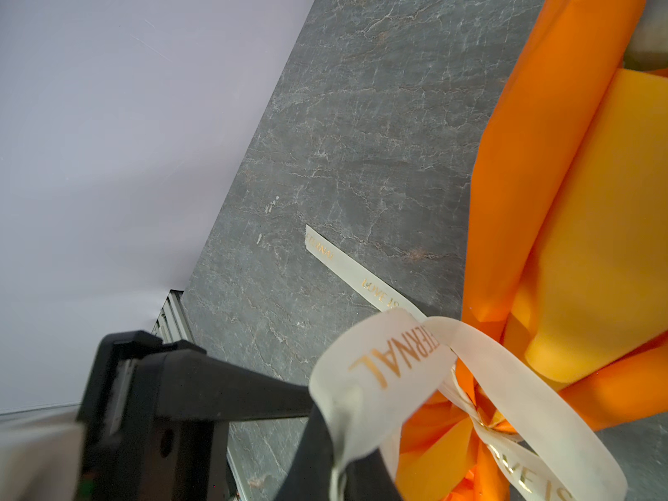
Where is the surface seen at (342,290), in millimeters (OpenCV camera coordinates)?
(10, 42, 326)

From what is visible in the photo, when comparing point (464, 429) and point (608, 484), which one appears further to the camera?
point (464, 429)

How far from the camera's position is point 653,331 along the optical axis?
12.2 cm

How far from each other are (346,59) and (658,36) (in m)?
0.34

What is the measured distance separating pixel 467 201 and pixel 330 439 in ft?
0.77

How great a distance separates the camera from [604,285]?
124 millimetres

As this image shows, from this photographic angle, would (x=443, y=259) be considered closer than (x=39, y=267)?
Yes

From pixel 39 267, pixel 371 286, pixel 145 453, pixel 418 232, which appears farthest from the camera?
pixel 39 267

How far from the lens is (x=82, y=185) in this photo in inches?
18.47

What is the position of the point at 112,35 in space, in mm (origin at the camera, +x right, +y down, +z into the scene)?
(-325, -297, 406)

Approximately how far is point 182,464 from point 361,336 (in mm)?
84

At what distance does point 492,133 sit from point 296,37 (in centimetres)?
49.0

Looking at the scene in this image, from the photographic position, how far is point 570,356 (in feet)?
0.45

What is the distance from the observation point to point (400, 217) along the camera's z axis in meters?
0.29

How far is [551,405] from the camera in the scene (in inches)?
5.08

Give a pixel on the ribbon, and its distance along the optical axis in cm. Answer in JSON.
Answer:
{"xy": [391, 360], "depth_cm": 8.2}

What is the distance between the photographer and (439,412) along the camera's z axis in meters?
0.19

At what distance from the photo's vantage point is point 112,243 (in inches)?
21.15
